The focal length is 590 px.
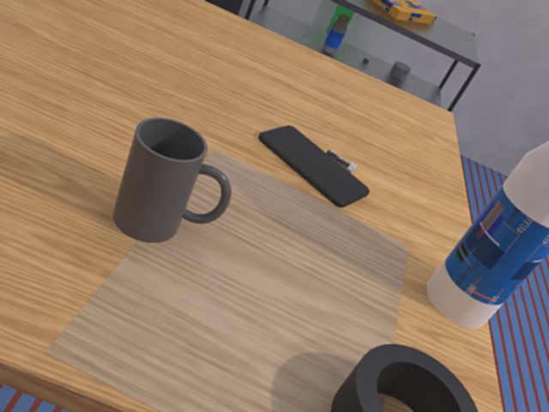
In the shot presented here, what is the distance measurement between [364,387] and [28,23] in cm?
64.6

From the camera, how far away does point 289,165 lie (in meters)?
0.756

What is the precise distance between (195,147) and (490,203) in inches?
11.88

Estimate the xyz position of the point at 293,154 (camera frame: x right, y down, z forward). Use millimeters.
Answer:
(25, -68, 770)

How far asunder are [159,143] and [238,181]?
0.482 ft

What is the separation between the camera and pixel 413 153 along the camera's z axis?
3.029 ft

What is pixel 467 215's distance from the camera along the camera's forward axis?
2.738 feet

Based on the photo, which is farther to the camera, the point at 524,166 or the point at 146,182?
the point at 524,166

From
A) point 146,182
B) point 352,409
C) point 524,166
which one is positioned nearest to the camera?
point 352,409

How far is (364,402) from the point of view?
0.448 metres

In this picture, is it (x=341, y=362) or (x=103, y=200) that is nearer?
(x=341, y=362)

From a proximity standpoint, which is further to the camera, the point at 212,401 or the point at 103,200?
the point at 103,200

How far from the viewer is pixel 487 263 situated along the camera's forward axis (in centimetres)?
59.5

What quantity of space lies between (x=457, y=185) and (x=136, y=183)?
0.546 m

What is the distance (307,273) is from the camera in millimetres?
612

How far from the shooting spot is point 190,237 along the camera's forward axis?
0.588 meters

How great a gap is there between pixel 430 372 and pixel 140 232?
11.31 inches

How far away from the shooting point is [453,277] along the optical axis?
0.627 meters

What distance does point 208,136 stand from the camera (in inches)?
29.21

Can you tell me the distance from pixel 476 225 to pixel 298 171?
0.235m

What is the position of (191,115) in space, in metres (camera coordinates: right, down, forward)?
(-0.107, -0.117, 0.765)

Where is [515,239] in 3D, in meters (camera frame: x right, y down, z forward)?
(0.234, 0.033, 0.570)

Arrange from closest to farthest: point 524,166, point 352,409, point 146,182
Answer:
1. point 352,409
2. point 146,182
3. point 524,166
